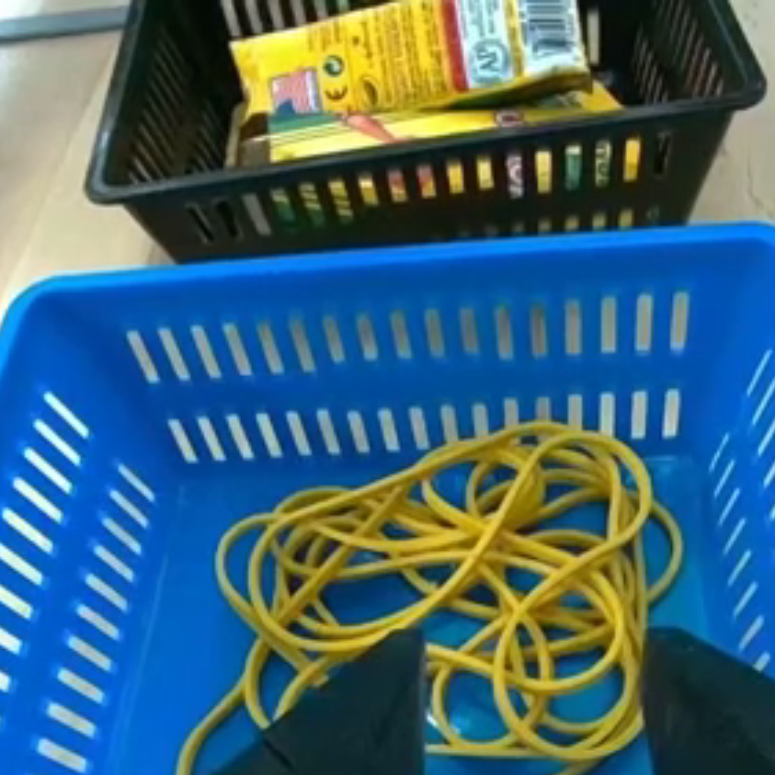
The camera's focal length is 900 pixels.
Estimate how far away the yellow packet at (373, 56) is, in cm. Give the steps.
True size ≈ 9.2 cm
Opposite edges: (239, 64), (580, 45)
Size in the image = √((580 - 239)² + (64 - 45)²) = 342 px
Distance from the camera = focal length · true size / size in the image = 900 · 9.2 / 342 = 24.2 cm
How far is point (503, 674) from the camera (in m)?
0.168
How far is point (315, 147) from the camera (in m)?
0.221
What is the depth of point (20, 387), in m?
0.172
